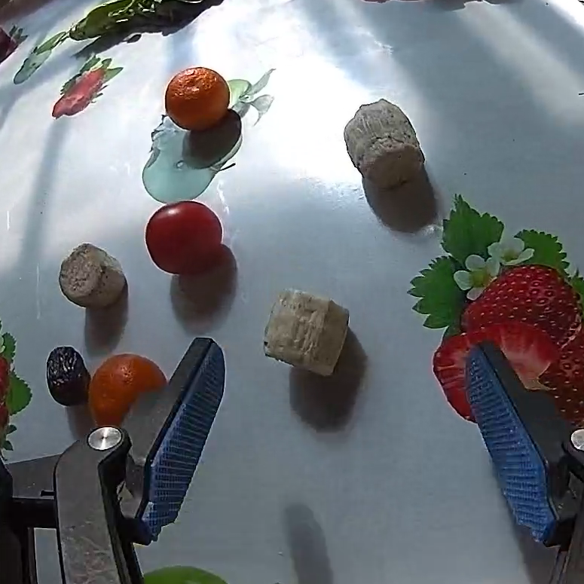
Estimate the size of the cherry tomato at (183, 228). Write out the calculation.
Actual size ≈ 2.9 cm
Opposite edges: (183, 202), (183, 273)
Size in the image = 273 − 202 = 71 px
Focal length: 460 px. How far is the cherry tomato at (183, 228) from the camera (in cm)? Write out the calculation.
Distance from the camera = focal length × actual size / size in the image = 460 × 2.9 / 71 = 18.8 cm
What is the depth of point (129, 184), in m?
0.236
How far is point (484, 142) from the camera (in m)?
0.187
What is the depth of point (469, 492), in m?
0.117
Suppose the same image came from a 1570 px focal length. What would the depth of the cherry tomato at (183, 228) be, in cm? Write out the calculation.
Distance from the camera = focal length × actual size / size in the image = 1570 × 2.9 / 71 = 64.1 cm
